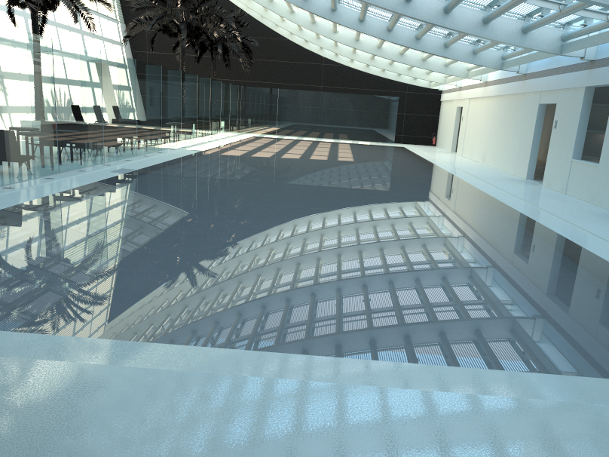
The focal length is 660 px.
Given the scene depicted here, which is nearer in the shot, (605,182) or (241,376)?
(241,376)

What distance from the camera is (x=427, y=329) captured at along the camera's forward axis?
5498mm

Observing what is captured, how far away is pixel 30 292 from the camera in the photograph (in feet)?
19.1

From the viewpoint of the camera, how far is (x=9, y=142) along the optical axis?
1217cm

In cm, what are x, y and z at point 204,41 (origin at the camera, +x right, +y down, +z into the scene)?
(-547, -1010, 3812)

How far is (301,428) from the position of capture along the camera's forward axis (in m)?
3.46

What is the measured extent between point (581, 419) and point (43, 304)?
4235mm

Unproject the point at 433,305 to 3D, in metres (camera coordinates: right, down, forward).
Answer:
(1.23, 0.73, 6.25)

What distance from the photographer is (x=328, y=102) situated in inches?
1582

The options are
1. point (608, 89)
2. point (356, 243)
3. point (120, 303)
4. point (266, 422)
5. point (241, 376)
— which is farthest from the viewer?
point (608, 89)

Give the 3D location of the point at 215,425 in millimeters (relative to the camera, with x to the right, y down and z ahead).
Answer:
(-483, 1056, 3430)

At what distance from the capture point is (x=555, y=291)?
7107 mm

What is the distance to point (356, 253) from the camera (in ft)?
27.5

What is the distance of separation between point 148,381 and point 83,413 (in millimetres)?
546

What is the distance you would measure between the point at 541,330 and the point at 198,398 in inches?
130

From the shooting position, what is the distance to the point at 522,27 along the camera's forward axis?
1648cm

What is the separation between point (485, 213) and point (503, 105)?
13558 mm

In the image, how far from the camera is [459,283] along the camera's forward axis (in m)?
7.16

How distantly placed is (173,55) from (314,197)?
30.6 meters

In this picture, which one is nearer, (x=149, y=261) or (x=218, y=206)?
(x=149, y=261)

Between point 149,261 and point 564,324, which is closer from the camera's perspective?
point 564,324

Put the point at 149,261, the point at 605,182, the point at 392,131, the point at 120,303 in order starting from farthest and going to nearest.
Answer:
the point at 392,131 > the point at 605,182 > the point at 149,261 > the point at 120,303

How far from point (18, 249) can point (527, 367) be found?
219 inches
